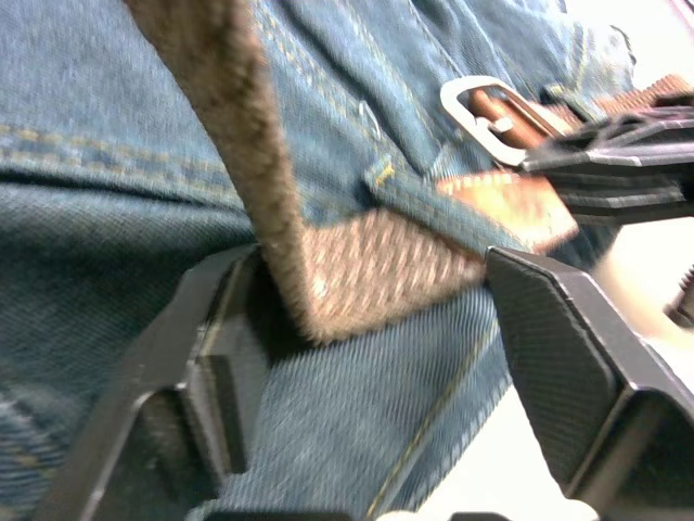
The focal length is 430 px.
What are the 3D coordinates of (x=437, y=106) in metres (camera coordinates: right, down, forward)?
(0.034, -0.053, 0.155)

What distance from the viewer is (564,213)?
0.406 ft

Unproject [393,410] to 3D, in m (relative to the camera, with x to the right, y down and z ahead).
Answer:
(0.012, 0.036, 0.101)

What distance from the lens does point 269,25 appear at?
0.440 ft

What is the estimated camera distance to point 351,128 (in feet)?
0.426

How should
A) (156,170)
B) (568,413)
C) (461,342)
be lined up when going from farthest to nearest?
(461,342) → (156,170) → (568,413)

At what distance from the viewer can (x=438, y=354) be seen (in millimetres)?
109

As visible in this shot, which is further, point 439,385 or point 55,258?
point 439,385

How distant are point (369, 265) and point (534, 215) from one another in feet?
0.170

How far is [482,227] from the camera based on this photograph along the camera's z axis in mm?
114

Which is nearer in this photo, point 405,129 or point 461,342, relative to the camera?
point 461,342

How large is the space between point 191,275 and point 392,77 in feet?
0.360

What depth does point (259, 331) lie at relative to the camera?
7.5 centimetres

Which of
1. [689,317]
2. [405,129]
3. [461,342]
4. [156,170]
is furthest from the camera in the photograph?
[689,317]

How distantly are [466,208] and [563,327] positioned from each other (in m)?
0.054

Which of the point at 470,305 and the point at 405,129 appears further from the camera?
the point at 405,129

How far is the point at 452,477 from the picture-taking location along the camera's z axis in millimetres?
106

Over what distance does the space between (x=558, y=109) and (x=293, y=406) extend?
0.174 m

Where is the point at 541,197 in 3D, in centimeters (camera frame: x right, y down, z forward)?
(5.8, -1.7, 12.5)

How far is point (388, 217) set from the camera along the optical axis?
11.6 cm

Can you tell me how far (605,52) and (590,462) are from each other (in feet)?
0.945

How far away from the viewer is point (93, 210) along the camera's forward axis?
3.11 inches

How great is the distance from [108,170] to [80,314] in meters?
0.028
